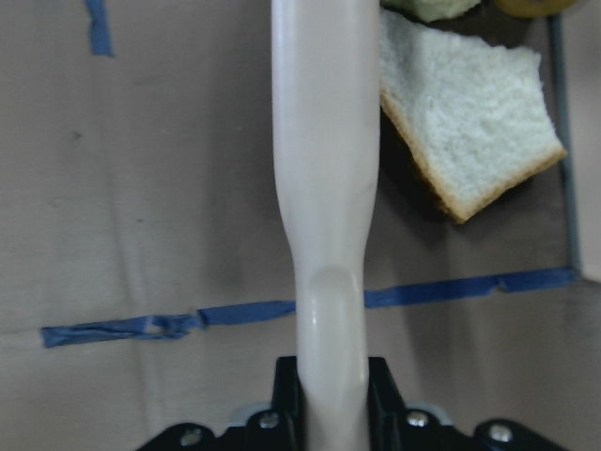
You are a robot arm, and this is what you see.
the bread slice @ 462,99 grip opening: 6.7 cm.
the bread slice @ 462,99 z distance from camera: 18.9 cm.
